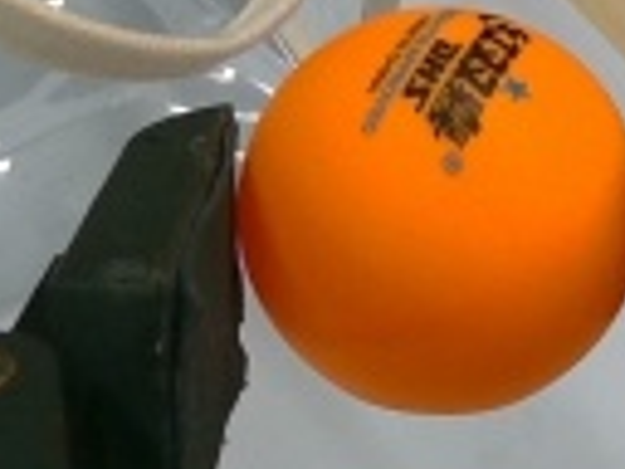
In camera coordinates, the orange ping-pong ball at (441, 212) has a depth of 8.4 centimeters.
From the lens, the spot at pixel (187, 65) is about 15.0 centimeters away.
In this image, the depth of the spot at pixel (202, 197) is roughly 8.4 centimeters.
Relative to the camera, the spot at pixel (65, 280) sits at a depth of 7.2 centimeters.
Between the spot at pixel (51, 354) and the spot at pixel (437, 51), the object deeper in the scene is the spot at pixel (437, 51).
The spot at pixel (109, 349) is at a depth of 7.1 centimeters.
From the viewpoint of this photo, the spot at pixel (456, 393) is 9.1 centimeters away.
The Euclidean distance from the orange ping-pong ball at (441, 212) to the spot at pixel (109, 349) measures 2.8 centimeters.
